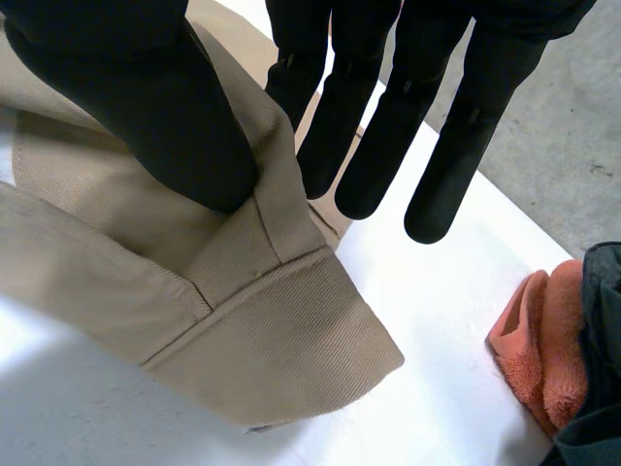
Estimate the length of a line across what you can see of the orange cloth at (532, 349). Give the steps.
True size ≈ 5.7 cm
Edge pixels: (493, 351), (580, 347)
Size in pixels = sqrt((580 - 493)^2 + (351 - 347)^2) = 87 px
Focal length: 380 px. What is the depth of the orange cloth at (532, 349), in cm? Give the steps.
Depth = focal length * true size / size in pixels = 380 * 5.7 / 87 = 24.9 cm
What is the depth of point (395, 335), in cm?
23.7
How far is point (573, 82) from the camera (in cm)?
46.9
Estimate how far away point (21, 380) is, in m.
0.125
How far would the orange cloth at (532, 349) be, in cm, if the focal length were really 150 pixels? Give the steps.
Depth = focal length * true size / size in pixels = 150 * 5.7 / 87 = 9.8 cm
